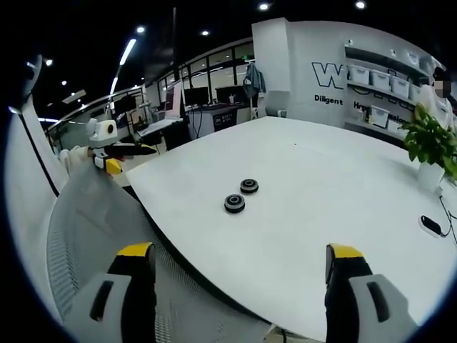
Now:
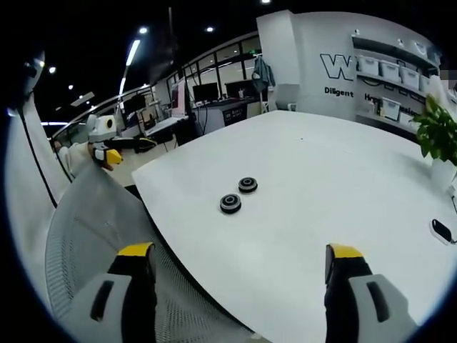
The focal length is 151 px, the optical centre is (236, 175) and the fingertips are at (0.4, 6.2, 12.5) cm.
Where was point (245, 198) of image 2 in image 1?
[248, 198]
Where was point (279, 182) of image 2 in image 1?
[278, 184]
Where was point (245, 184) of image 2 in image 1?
[247, 185]
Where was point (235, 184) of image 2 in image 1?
[236, 186]
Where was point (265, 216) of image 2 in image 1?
[268, 215]
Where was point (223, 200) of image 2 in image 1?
[228, 200]
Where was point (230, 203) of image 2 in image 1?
[234, 203]
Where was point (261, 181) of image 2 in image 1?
[261, 183]
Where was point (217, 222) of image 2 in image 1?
[221, 222]
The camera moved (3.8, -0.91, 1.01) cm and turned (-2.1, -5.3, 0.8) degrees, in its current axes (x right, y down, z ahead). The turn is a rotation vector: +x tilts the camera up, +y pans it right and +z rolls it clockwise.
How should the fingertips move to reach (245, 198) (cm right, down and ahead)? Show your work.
Match in image 1: (248, 198)
Lens distortion: small
With the camera's turn undone = (248, 198) rotated by (2.1, 5.3, -0.8) degrees = (262, 192)
Shift in x = 262 - 245 = 17 px
Pixels from centre = 262 - 236 = 26 px
Depth = (focal length * move right - pixels from centre * move ahead) / shift = (151 * 3.8 - 26 * 1.01) / 17 = (573.8 - 26.26) / 17 = 547.54 / 17 = 32.2 cm
Right of the camera ≈ 2.1 cm
Down from the camera ≈ 4.9 cm
Offset = (right, down, depth) - fingertips = (2.1, 4.9, 32.2) - (0.4, 6.2, 12.5) = (1.7, -1.3, 19.7) cm
Between the fingers? no
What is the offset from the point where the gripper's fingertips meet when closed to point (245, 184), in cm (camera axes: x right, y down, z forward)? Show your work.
Match in image 1: (247, 185)
Lens distortion: small
With the camera's turn undone = (247, 185) rotated by (2.1, 5.3, -0.8) degrees = (261, 179)
Shift in x = 261 - 245 = 16 px
Pixels from centre = 261 - 236 = 25 px
Depth = (focal length * move right - pixels from centre * move ahead) / shift = (151 * 3.8 - 25 * 1.01) / 16 = (573.8 - 25.25) / 16 = 548.55 / 16 = 34.3 cm
Right of the camera ≈ 2.2 cm
Down from the camera ≈ 1.9 cm
Offset = (right, down, depth) - fingertips = (2.2, 1.9, 34.3) - (0.4, 6.2, 12.5) = (1.8, -4.3, 21.8) cm
Between the fingers? no
